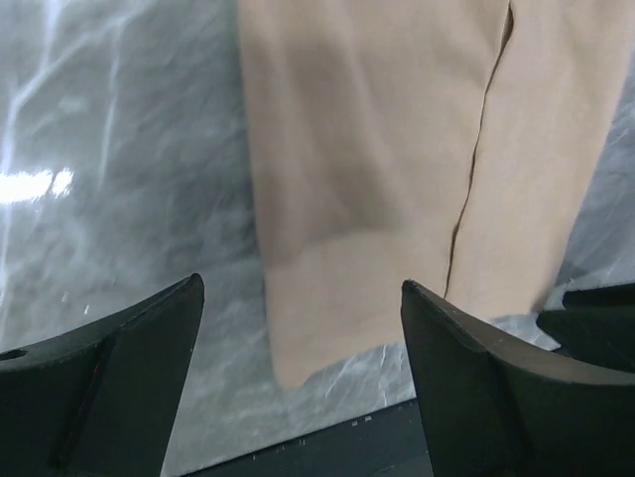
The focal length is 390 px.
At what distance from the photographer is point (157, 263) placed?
0.174m

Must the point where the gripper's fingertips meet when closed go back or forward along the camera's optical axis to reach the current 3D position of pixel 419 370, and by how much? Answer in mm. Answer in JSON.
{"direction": "back", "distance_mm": 27}

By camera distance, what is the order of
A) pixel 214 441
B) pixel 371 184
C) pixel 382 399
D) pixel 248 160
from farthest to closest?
pixel 382 399
pixel 214 441
pixel 371 184
pixel 248 160

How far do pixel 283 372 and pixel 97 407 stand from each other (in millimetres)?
154

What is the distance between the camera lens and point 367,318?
0.232 meters

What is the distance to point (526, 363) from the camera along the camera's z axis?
7.3 centimetres

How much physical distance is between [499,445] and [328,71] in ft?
0.474

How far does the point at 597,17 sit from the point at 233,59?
0.646 feet

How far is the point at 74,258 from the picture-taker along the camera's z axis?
0.158m

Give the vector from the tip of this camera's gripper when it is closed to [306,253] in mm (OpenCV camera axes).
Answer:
(1, -11, 43)

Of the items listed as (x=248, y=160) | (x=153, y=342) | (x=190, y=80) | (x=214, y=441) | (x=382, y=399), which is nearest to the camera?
(x=153, y=342)

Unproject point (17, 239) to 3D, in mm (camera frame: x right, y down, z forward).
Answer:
(-115, 0, 147)

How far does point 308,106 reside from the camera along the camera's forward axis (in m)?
0.169

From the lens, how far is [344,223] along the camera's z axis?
197 mm

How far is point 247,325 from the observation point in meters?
0.207

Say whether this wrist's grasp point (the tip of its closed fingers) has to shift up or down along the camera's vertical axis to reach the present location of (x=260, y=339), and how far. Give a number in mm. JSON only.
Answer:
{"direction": "down", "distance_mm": 36}

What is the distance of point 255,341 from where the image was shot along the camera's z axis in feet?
0.699

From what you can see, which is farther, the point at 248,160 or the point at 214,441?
the point at 214,441

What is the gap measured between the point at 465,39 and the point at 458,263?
126 mm

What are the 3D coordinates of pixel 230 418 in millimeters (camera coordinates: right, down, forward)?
(-51, 107, 232)

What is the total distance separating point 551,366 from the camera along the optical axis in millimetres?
71

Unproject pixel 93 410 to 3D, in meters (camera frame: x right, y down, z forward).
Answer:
(-0.045, 0.034, 0.078)

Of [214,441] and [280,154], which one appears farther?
[214,441]

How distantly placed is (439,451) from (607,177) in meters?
0.261

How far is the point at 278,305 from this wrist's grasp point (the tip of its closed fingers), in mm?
57

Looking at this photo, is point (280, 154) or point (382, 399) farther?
point (382, 399)

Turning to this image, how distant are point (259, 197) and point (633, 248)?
1.083 feet
